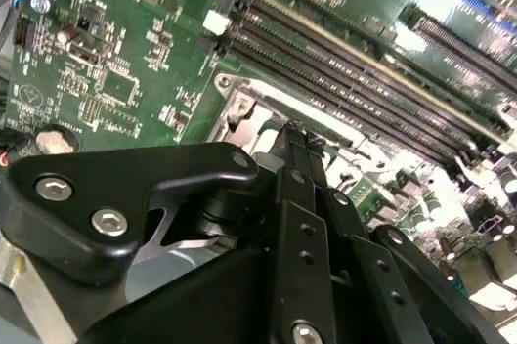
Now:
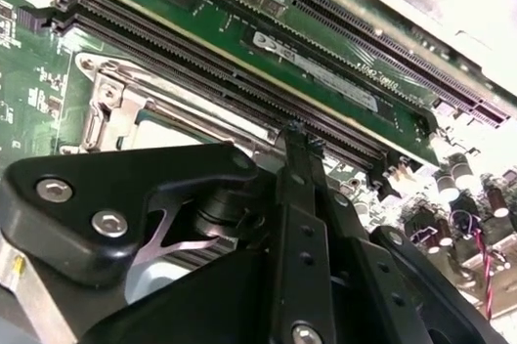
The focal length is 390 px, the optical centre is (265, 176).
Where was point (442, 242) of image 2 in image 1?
[505, 230]
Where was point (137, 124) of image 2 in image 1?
[259, 134]
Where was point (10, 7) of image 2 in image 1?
[170, 37]
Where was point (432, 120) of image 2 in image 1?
[505, 122]
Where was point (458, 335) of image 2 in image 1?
on the gripper
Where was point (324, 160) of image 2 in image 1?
[409, 162]
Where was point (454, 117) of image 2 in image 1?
out of view
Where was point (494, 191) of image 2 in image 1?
out of view
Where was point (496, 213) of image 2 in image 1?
out of view
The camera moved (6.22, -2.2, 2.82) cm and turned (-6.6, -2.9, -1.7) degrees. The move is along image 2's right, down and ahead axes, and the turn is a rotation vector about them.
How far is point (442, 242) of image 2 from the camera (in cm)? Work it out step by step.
Same point in image 1: (505, 230)
Lens distortion: small
Corrected for the turn = (505, 230) rotated by (6.6, 2.9, 1.7) degrees = (529, 193)
Shift in x = 529 − 442 = 87 px
Pixels from centre = 529 − 265 = 264 px
Depth = (focal length × move right − pixels from centre × move ahead) / shift = (390 × 6.22 − 264 × 2.82) / 87 = (2425.8 − 744.48) / 87 = 1681.32 / 87 = 19.3 cm
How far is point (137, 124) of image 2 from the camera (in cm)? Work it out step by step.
Same point in image 1: (259, 134)
Lens distortion: small
Corrected for the turn = (259, 134) rotated by (6.6, 2.9, 1.7) degrees = (281, 88)
Shift in x = 281 − 137 = 144 px
Pixels from centre = 281 − 265 = 16 px
Depth = (focal length × move right − pixels from centre × move ahead) / shift = (390 × 6.22 − 16 × 2.82) / 144 = (2425.8 − 45.12) / 144 = 2380.68 / 144 = 16.5 cm
